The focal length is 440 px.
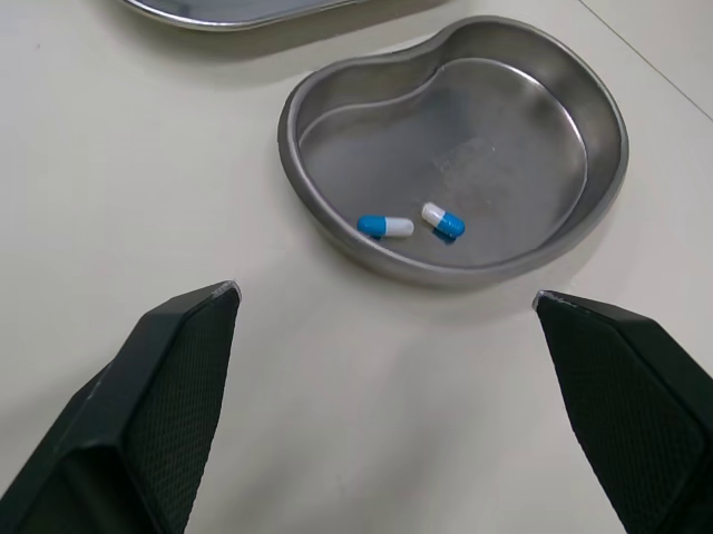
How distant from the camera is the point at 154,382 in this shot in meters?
0.060

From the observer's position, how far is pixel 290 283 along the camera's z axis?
0.156 metres

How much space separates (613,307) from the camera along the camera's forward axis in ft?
0.273

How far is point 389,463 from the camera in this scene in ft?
0.451

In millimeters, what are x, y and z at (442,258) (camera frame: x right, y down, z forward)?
(35, -5, 175)

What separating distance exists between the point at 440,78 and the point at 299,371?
0.532ft

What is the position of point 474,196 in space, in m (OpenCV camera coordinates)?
(0.053, -0.034, 0.197)

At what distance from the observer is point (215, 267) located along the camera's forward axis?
151mm

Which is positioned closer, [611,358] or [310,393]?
[611,358]

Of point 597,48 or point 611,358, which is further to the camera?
point 597,48

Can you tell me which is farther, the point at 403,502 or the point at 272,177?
the point at 272,177

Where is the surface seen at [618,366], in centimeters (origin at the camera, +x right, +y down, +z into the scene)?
(4.3, 1.6, 7.1)

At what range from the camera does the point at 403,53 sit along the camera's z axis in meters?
0.196

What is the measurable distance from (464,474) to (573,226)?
0.111m

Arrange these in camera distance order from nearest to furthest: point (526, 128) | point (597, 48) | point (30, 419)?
point (30, 419) < point (526, 128) < point (597, 48)

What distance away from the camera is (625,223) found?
20.9 centimetres

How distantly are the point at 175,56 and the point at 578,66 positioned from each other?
19.3cm

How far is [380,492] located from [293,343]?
5.4 centimetres

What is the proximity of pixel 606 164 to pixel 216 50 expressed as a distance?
7.48 inches

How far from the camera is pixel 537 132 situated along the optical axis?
0.731 feet

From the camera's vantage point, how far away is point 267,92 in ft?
0.615

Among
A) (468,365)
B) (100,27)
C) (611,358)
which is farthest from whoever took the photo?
(100,27)

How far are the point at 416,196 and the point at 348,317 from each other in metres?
0.066
